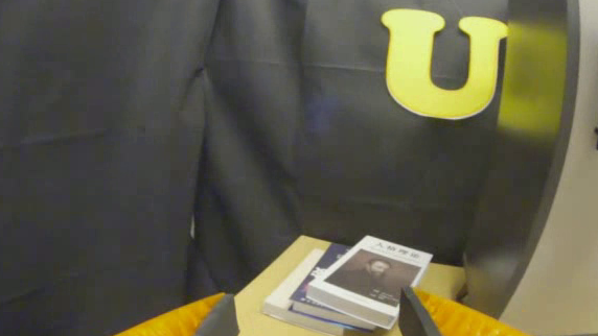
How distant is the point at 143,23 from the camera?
694mm

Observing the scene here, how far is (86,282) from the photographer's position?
66.6cm

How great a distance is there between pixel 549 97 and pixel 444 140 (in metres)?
0.468

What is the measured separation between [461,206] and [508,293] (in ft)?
1.594

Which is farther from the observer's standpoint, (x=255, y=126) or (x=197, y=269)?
(x=197, y=269)

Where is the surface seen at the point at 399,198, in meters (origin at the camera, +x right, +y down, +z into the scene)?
(0.264, 0.095, 0.847)

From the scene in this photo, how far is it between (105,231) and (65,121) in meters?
0.312

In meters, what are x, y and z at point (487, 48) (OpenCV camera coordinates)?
(0.467, -0.330, 0.681)

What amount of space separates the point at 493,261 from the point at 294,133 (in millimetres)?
639

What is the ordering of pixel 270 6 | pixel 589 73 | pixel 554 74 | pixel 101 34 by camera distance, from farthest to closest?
pixel 270 6 → pixel 101 34 → pixel 554 74 → pixel 589 73

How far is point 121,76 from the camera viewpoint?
0.686 m

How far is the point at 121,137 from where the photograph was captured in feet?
2.361

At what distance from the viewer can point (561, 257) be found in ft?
0.954

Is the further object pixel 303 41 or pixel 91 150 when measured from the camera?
pixel 303 41

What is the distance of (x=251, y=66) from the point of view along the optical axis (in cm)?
88.2

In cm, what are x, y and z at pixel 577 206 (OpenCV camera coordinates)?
(30.4, 5.7, 27.1)

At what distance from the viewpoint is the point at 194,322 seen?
4.74 inches

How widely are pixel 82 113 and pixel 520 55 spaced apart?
88.0cm

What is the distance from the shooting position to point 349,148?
2.848ft

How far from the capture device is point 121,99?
27.58 inches

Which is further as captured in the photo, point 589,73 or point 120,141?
point 120,141

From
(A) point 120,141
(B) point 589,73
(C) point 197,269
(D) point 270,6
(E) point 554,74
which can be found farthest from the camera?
(C) point 197,269

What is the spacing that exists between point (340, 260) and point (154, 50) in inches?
28.15
